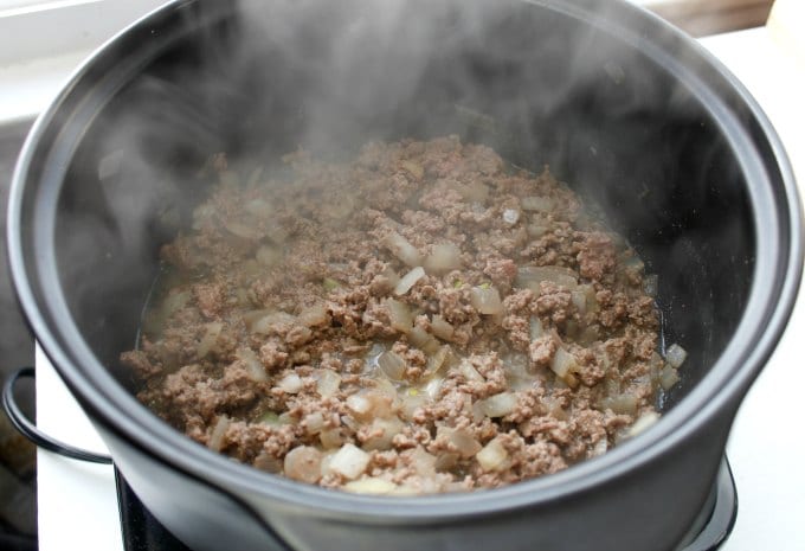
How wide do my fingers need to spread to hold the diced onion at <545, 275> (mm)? About 10 millimetres
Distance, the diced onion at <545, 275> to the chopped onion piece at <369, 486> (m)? About 0.135 metres
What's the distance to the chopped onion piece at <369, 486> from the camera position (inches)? About 16.2 inches
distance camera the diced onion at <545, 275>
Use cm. About 50.4 centimetres
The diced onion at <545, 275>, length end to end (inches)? About 1.0 inches
